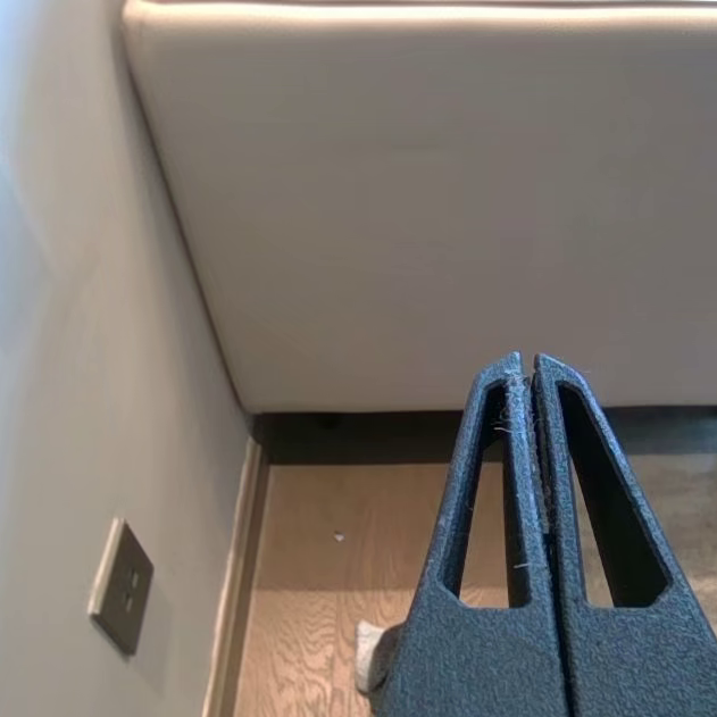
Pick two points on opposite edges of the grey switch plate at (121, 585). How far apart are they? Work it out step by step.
Actual span ~ 8.8 cm
Endpoints: (110, 638), (133, 533)
Apparent span = sqrt((133 - 110)**2 + (638 - 533)**2) = 107 px
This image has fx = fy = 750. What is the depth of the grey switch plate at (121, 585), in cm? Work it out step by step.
Distance from the camera = focal length * actual span / apparent span = 750 * 8.8 / 107 = 61.7 cm
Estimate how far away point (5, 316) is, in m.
0.45
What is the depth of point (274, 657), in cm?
94.7
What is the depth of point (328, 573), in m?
1.02
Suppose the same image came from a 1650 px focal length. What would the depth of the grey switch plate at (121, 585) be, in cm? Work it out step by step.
Distance from the camera = focal length * actual span / apparent span = 1650 * 8.8 / 107 = 135.7 cm
